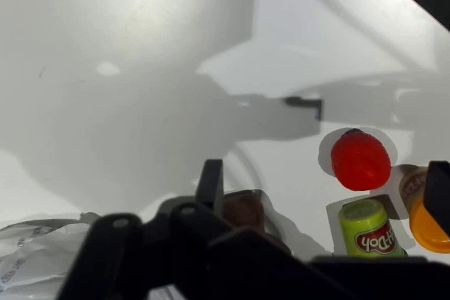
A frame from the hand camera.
breadth of the red ball located at (x=359, y=154) - 4.1 cm
camera depth of the red ball located at (x=359, y=154) - 27.1 cm
